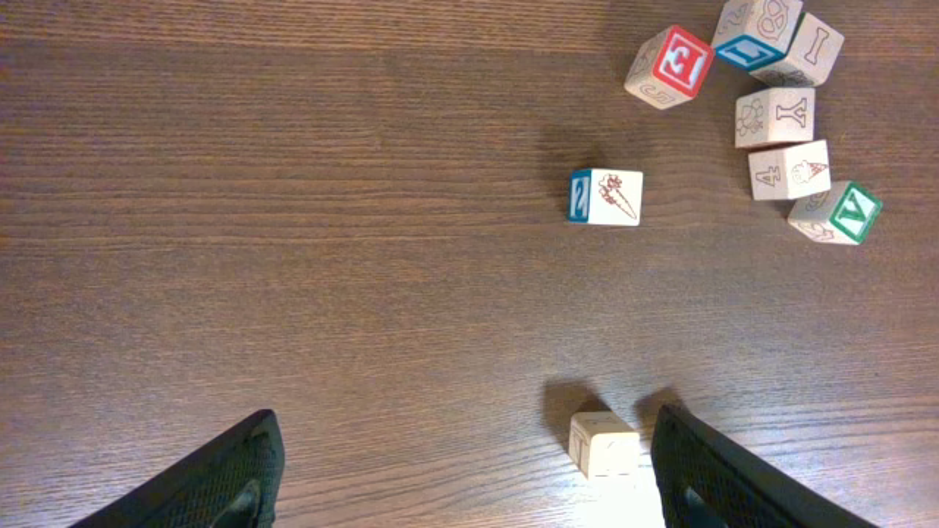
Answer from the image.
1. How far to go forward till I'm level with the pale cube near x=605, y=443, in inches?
5.2
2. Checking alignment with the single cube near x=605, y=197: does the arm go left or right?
right
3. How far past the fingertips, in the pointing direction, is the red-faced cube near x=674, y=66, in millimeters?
208
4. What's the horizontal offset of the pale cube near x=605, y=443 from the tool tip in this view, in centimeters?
7.8 right
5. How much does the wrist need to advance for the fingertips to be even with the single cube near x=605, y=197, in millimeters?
178
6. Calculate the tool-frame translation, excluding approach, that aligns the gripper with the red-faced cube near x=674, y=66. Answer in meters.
0.110 right; 0.056 up
